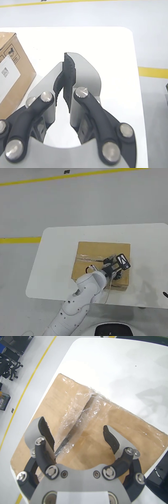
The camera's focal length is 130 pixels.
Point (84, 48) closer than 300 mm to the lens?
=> nope
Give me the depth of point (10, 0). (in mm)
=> 2204
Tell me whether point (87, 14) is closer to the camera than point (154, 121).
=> nope
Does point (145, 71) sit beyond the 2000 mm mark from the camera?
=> nope
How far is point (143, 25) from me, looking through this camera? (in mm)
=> 1498
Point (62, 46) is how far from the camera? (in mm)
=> 476
